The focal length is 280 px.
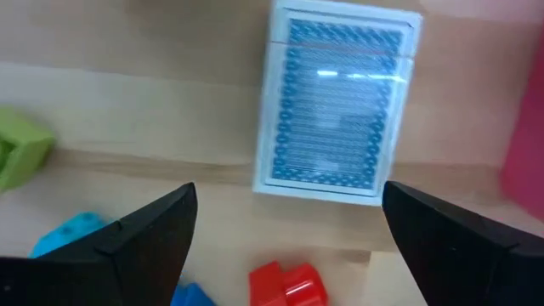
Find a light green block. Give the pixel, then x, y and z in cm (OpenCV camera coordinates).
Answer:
[21, 151], at (-12.2, 0.0, 13.4)

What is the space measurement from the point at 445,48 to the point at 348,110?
0.206ft

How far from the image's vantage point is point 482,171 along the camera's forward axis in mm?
152

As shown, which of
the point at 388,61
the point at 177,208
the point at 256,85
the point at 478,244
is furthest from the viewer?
the point at 256,85

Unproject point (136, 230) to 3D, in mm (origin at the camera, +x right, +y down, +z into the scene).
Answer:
(-33, 20, 68)

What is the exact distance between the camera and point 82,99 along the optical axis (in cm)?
15.1

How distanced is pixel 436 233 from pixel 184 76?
0.13 meters

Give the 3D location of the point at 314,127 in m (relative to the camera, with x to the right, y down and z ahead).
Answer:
(0.021, -0.011, 0.132)

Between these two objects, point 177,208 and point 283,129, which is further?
point 283,129

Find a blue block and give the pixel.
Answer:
[72,234]

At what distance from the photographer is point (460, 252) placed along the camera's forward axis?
2.75 inches

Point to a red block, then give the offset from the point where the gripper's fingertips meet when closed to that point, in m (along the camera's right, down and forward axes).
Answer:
(289, 285), offset (-0.001, 0.052, 0.038)

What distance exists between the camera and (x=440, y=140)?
0.15m

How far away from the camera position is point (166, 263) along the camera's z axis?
0.262 ft

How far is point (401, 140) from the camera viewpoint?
15.0cm

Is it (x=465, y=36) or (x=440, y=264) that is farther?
(x=465, y=36)

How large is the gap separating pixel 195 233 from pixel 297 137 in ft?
0.29

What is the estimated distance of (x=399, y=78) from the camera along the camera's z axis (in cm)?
12.6

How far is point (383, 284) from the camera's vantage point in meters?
0.17
